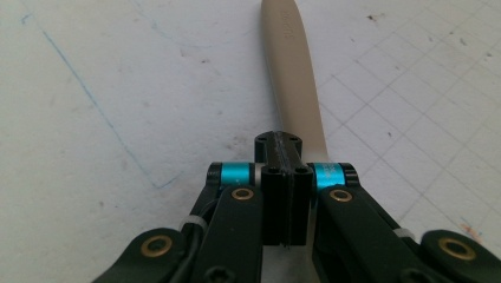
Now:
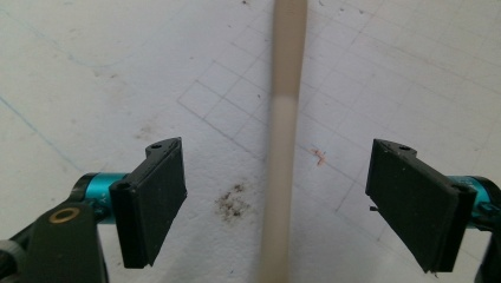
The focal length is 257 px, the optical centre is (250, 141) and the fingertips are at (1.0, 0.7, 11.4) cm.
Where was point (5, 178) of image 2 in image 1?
[44, 156]
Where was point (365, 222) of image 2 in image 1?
out of view
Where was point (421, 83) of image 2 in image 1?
out of view
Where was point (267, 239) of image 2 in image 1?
out of view
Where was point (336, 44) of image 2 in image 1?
[485, 93]
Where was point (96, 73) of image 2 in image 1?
[183, 52]
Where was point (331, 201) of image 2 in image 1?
out of view
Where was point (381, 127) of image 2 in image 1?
out of view
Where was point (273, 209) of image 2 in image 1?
out of view
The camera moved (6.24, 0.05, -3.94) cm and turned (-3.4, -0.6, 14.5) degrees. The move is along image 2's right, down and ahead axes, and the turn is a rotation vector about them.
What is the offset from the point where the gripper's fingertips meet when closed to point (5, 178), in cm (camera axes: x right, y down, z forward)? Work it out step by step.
Same point in image 1: (44, 156)
Lens distortion: small
Corrected for the turn = (44, 156) rotated by (3.4, 0.6, -14.5) degrees = (58, 191)
Disparity in x = 58 - 5 = 53 px
Pixels from centre = 58 - 250 = -192 px
Depth = (focal length * move right - pixels from centre * move ahead) / disparity = (257 * 6.24 - (-192) * (-3.94)) / 53 = (1603.68 - 756.48) / 53 = 847.2 / 53 = 16.0 cm
Right of the camera = (x - centre x) * depth / focal length = (5 - 250) * 16.0 / 257 = -15.3 cm
Down from the camera = (y - centre y) * depth / focal length = (178 - 141) * 16.0 / 257 = 2.3 cm
Offset = (right, down, depth) - fingertips = (-15.3, 2.3, 16.0) - (1.0, 0.7, 11.4) = (-16.3, 1.6, 4.6) cm
Between the fingers? no
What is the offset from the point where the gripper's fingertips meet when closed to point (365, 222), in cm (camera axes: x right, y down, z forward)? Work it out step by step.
Same point in image 1: out of view, so can't triangulate
Estimated depth: about 13.2 cm
Right of the camera = (x - centre x) * depth / focal length = (365 - 250) * 13.2 / 257 = 5.9 cm
Down from the camera = (y - centre y) * depth / focal length = (222 - 141) * 13.2 / 257 = 4.2 cm
Offset = (right, down, depth) - fingertips = (5.9, 4.2, 13.2) - (1.0, 0.7, 11.4) = (4.9, 3.5, 1.8) cm
Between the fingers? no
